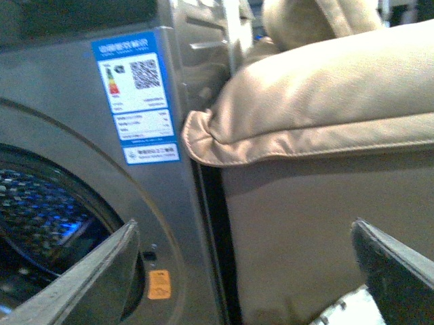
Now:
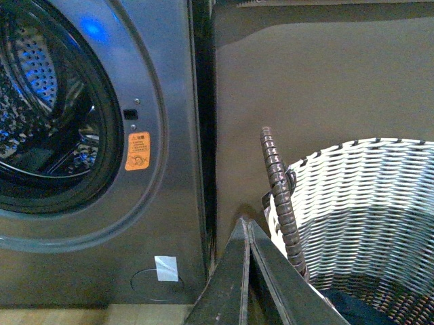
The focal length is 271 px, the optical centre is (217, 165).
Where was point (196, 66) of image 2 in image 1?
[208, 213]
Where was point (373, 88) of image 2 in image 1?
[403, 225]
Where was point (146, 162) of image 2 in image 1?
[168, 293]
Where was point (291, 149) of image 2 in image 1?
[317, 279]
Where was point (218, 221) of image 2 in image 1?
out of view
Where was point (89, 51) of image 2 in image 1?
[107, 207]
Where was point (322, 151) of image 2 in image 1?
[350, 297]
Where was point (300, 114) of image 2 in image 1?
[322, 249]
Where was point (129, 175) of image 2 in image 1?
[154, 303]
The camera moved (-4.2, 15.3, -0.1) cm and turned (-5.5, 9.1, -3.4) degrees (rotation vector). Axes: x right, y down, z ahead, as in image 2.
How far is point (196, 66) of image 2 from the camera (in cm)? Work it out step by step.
In image 1: (208, 213)
Lens distortion: small
With the camera's turn undone = (208, 213) rotated by (5.5, -9.1, 3.4) degrees = (163, 185)
Parallax in y = 185 - 66 = 119 px
Pixels from centre = 185 - 165 = 20 px
Depth = (focal length · move down - pixels from centre · move ahead) / parallax = (271 · 15.3 - 20 · (-0.1)) / 119 = (4146.3 - (-2)) / 119 = 4148.3 / 119 = 34.9 cm
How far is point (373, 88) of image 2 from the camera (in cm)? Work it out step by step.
In image 1: (403, 225)
Lens distortion: small
With the camera's turn undone = (403, 225) rotated by (5.5, -9.1, 3.4) degrees = (340, 203)
Parallax in y = 203 - 88 = 115 px
Pixels from centre = 203 - 165 = 38 px
Depth = (focal length · move down - pixels from centre · move ahead) / parallax = (271 · 15.3 - 38 · (-0.1)) / 115 = (4146.3 - (-3.8)) / 115 = 4150.1 / 115 = 36.1 cm
